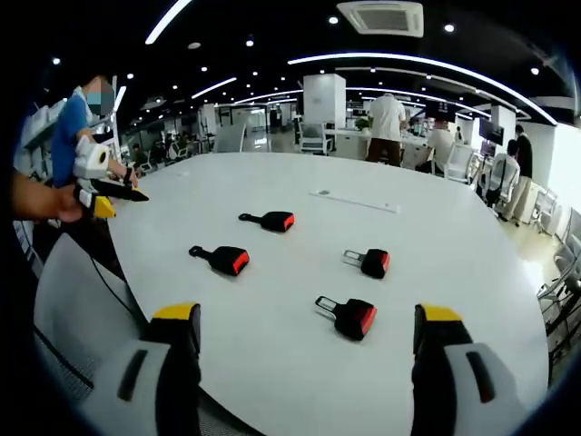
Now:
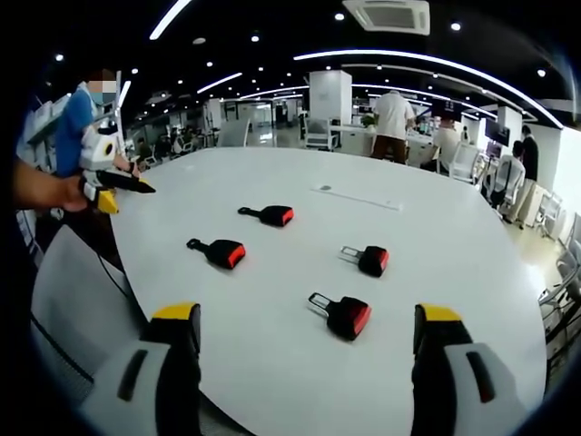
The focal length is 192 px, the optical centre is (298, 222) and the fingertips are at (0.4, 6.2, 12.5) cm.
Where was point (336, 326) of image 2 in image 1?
[343, 327]
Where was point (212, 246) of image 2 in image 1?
[216, 253]
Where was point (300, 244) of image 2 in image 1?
[303, 249]
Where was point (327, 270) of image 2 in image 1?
[330, 273]
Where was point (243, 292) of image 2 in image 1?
[249, 297]
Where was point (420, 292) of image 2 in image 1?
[421, 291]
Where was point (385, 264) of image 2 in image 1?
[387, 266]
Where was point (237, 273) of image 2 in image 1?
[242, 280]
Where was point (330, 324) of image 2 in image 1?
[338, 326]
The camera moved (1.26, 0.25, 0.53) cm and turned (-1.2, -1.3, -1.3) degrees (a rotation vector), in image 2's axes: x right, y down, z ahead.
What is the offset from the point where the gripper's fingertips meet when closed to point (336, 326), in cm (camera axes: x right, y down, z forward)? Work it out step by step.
Same point in image 1: (343, 327)
Lens distortion: too large to triangulate
Depth by eye ≈ 21.1 cm
Right of the camera ≈ 4.7 cm
Down from the camera ≈ 12.9 cm
Offset = (right, down, depth) - fingertips = (4.7, 12.9, 21.1) - (0.4, 6.2, 12.5) = (4.3, 6.7, 8.6) cm
Between the fingers? no
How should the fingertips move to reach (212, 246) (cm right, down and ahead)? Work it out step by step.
Same point in image 1: (216, 253)
Lens distortion: small
With the camera's turn undone = (216, 253) rotated by (1.2, 1.3, 1.3) degrees = (221, 247)
Disparity in x = 221 - 212 = 9 px, too small to triangulate
Depth by eye ≈ 33.6 cm
Right of the camera ≈ -16.2 cm
Down from the camera ≈ 4.5 cm
Offset = (right, down, depth) - fingertips = (-16.2, 4.5, 33.6) - (0.4, 6.2, 12.5) = (-16.6, -1.7, 21.1) cm
Between the fingers? no
